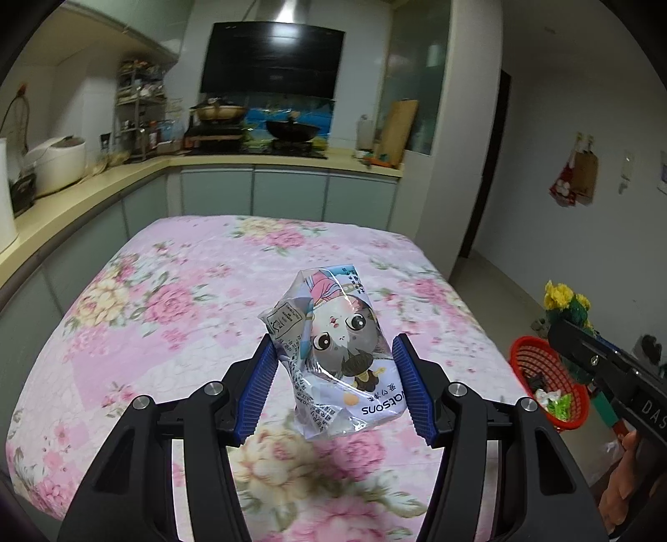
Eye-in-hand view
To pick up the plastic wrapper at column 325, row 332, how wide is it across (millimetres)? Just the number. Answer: 43
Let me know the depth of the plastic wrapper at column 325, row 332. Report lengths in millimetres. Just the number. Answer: 102
